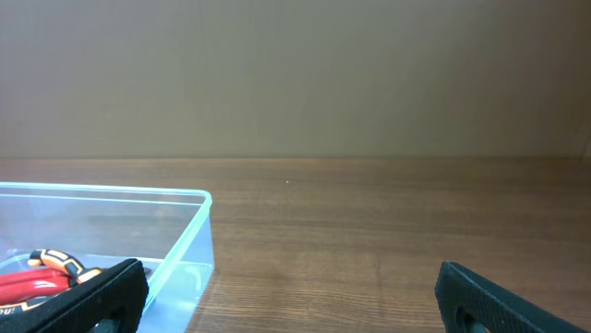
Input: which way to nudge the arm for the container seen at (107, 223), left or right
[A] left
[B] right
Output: [A]
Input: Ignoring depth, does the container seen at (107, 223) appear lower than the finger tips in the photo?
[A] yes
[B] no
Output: [B]
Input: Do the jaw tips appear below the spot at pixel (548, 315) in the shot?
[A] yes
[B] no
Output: [B]
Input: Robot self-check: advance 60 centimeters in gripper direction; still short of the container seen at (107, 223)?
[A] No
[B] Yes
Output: [A]
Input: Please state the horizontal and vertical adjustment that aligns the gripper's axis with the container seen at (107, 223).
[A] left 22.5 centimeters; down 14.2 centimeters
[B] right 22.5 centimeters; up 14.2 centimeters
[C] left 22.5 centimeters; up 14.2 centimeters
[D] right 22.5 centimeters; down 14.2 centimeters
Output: [A]
